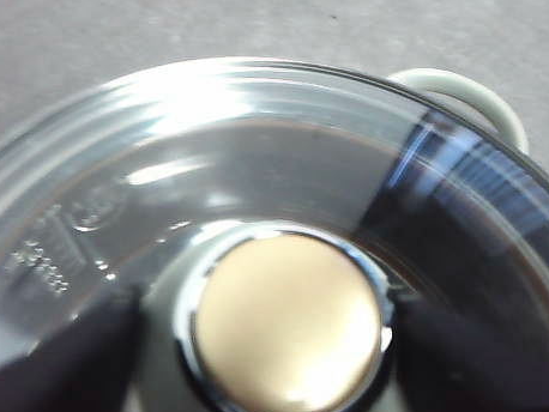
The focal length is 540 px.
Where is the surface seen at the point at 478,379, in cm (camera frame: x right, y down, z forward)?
(3.2, 2.7, 8.8)

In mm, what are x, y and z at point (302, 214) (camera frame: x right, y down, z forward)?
(12, 4, 228)

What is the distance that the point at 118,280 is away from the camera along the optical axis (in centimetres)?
21.4

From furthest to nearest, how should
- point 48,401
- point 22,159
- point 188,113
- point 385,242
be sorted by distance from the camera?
point 385,242 → point 188,113 → point 22,159 → point 48,401

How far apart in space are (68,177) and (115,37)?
9.30 inches

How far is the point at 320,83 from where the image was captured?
0.706 ft

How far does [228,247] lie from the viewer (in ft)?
0.400

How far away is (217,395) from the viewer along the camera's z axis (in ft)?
0.353

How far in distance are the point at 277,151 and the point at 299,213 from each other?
28mm

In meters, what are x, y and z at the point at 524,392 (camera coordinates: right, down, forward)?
(0.037, 0.028, 0.083)

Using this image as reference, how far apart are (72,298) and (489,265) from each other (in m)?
0.158

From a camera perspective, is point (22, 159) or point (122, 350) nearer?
point (122, 350)

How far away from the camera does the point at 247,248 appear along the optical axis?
12.1cm

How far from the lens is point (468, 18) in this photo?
0.433 meters

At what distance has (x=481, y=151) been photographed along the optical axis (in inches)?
8.21

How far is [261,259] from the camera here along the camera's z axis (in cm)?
12.0

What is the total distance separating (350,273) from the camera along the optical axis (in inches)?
4.72

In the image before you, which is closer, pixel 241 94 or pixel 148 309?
pixel 148 309

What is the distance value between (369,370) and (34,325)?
13.6 centimetres

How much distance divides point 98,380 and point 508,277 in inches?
6.20

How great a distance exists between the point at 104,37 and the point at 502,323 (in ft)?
1.081

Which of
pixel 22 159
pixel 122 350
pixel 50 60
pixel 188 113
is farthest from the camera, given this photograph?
pixel 50 60

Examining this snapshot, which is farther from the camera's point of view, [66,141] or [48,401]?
[66,141]
